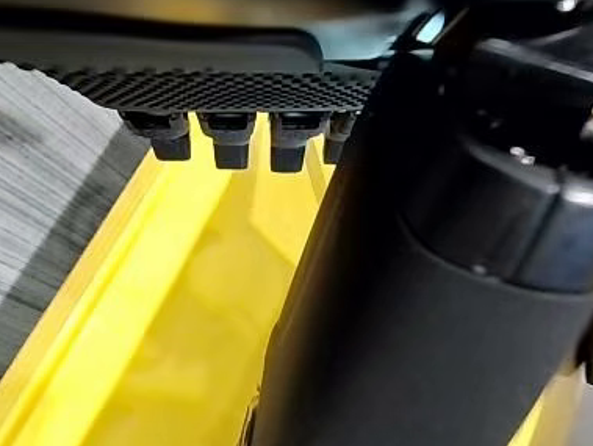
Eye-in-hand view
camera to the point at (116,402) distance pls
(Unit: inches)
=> roughly 22 inches
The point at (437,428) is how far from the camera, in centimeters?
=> roughly 7 centimeters
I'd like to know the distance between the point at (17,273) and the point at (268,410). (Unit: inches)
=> roughly 25 inches
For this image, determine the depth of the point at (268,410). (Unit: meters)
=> roughly 0.09 meters
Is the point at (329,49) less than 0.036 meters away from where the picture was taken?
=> no
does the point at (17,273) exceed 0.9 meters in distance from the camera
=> no
